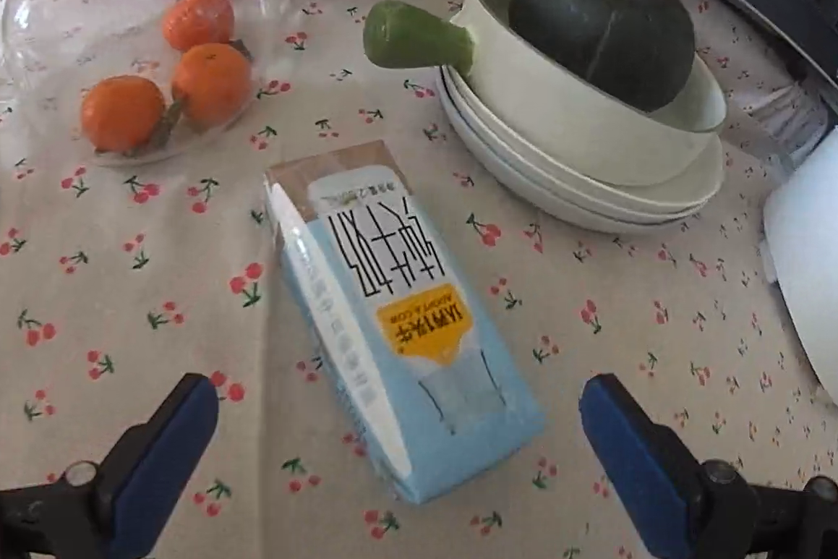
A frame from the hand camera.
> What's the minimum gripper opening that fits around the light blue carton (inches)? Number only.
1.9
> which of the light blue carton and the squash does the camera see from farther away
squash
